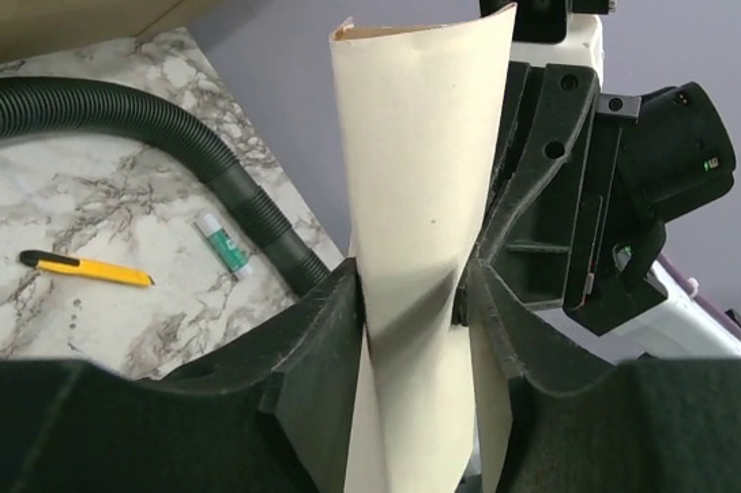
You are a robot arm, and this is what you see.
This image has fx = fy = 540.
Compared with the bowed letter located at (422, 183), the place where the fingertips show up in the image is lower.
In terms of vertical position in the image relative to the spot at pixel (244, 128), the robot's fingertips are further down.
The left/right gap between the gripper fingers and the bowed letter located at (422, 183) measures 0.1 inches to the right.
